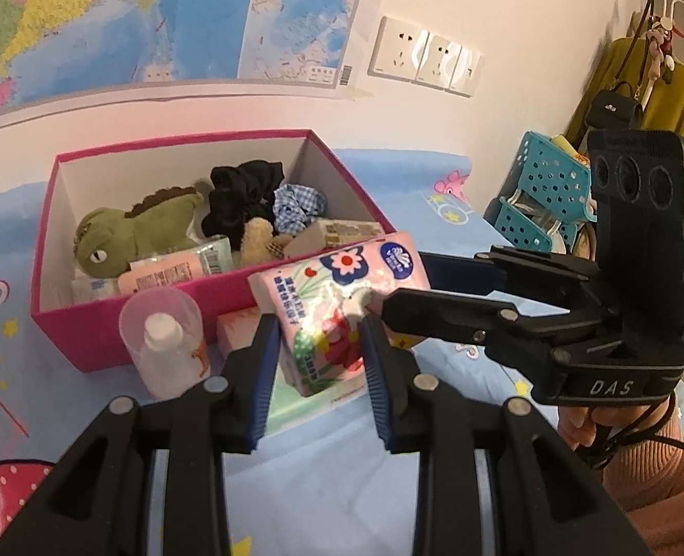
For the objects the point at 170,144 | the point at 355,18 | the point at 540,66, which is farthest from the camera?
the point at 540,66

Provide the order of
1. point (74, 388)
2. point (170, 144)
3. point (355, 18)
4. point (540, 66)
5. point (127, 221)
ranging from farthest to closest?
point (540, 66) → point (355, 18) → point (170, 144) → point (127, 221) → point (74, 388)

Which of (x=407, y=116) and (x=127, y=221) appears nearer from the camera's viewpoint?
(x=127, y=221)

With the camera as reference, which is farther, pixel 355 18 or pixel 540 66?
pixel 540 66

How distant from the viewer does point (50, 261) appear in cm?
16.1

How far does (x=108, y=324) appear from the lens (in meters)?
0.162

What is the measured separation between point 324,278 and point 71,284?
0.251 meters

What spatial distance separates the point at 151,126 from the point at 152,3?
0.140 metres

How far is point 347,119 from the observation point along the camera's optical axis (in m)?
0.408

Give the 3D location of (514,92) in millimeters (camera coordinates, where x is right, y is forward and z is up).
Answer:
(397, 546, 398)

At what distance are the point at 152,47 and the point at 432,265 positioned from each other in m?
0.319

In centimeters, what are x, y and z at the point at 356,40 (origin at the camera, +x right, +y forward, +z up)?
(2.3, 31.7, 29.5)

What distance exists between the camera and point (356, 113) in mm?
408

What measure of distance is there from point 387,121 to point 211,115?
0.269 meters

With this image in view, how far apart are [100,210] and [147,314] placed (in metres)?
0.161

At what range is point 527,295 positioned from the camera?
156mm

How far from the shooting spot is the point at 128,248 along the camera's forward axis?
0.227 meters

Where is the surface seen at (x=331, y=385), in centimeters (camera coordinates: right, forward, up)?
(-0.4, 12.7, -4.5)

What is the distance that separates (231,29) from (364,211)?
0.239m

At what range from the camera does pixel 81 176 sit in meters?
0.220

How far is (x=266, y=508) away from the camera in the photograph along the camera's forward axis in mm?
175

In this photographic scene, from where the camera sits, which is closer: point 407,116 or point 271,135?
point 271,135

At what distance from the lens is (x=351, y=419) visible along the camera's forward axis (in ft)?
0.790
